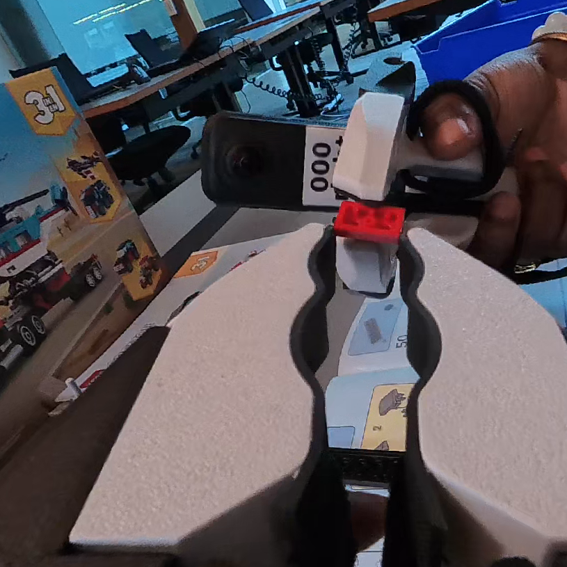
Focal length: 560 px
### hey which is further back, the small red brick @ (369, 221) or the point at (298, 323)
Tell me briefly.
The small red brick @ (369, 221) is deeper.

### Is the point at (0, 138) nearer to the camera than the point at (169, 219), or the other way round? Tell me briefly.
The point at (0, 138) is closer to the camera.

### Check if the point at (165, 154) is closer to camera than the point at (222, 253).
no

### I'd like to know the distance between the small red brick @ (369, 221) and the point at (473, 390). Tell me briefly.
Roughly 66 millimetres in a straight line.

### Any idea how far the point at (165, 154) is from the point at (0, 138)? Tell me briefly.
About 2869 millimetres, straight-line.

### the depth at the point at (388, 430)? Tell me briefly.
250 millimetres, roughly.

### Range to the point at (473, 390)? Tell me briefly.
I'd say 79 millimetres.

